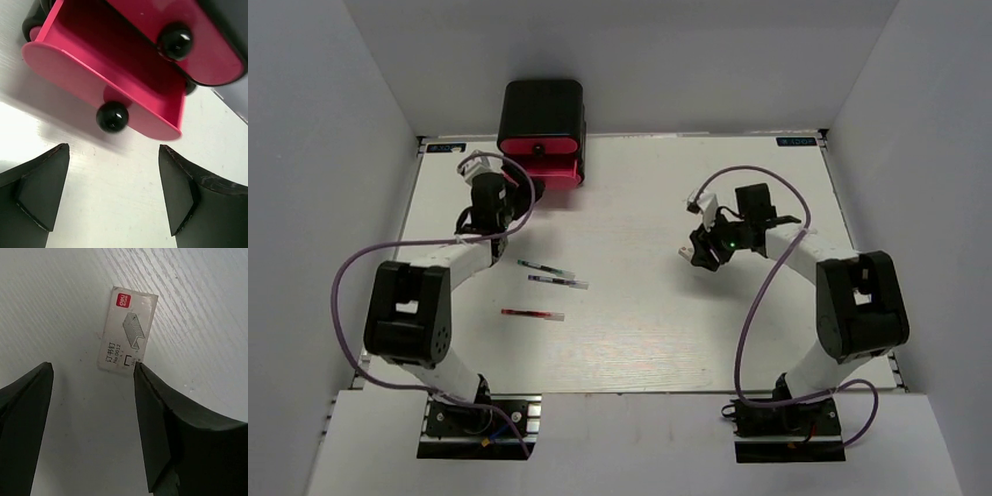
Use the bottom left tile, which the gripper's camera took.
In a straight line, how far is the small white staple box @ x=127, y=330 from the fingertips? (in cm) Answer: 3.8 centimetres
